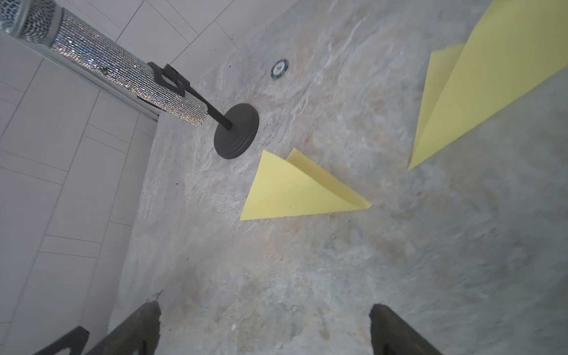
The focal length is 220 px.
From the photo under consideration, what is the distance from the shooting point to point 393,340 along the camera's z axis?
0.259 ft

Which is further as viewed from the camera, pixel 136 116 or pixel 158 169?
pixel 136 116

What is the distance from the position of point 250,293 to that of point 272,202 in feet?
0.417

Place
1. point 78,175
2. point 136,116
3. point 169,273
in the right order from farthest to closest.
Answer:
point 136,116 > point 78,175 > point 169,273

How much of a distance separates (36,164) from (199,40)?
50.9cm

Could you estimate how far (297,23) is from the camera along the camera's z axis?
1.508 ft

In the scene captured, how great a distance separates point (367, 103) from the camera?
311 millimetres

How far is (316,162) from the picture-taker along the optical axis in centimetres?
32.5

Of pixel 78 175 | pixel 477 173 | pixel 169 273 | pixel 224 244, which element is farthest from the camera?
pixel 78 175

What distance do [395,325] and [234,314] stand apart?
0.296 meters

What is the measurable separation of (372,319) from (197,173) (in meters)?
0.468

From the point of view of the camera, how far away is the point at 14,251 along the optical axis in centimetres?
43.2

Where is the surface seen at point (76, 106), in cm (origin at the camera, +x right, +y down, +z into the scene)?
(-61.5, -19.7, 60.1)

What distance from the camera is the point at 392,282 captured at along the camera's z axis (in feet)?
0.745

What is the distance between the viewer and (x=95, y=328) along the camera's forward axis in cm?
51.1

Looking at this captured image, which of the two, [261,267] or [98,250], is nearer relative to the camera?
[261,267]

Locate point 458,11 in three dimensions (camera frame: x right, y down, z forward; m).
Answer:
(0.201, -0.180, 0.287)

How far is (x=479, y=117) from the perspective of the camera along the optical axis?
23.7cm

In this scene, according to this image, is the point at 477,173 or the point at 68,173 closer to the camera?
the point at 477,173

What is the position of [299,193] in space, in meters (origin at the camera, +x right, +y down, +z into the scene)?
(0.019, 0.020, 0.287)

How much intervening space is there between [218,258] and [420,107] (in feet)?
1.157

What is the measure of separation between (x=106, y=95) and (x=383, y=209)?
0.861 metres

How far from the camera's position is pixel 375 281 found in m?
0.234
